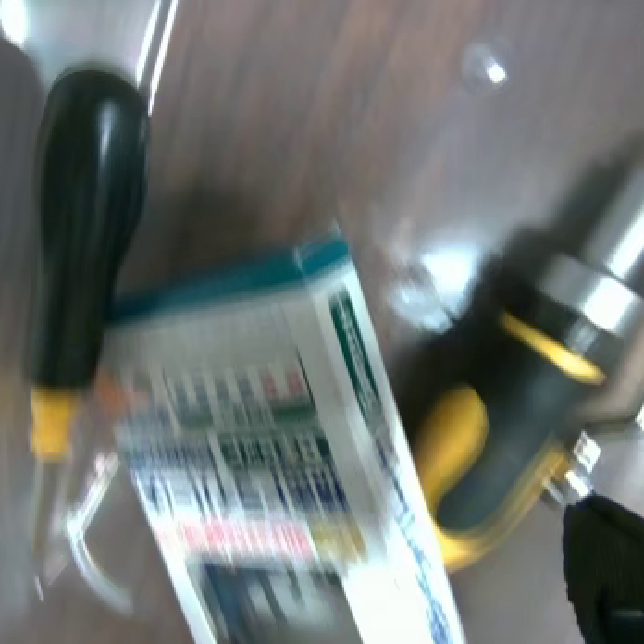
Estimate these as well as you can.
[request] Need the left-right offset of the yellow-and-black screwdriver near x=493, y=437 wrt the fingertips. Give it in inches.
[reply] Right by 2.1 in.
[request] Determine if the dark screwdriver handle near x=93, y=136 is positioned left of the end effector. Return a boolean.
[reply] True
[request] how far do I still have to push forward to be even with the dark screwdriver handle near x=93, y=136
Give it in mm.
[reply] 53 mm.
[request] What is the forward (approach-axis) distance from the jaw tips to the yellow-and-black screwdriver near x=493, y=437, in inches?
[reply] 1.8 in.
